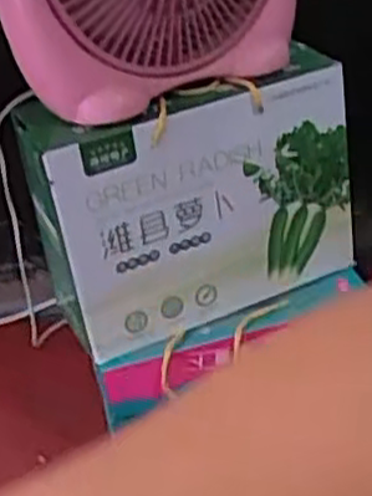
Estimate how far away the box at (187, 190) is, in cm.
99.5
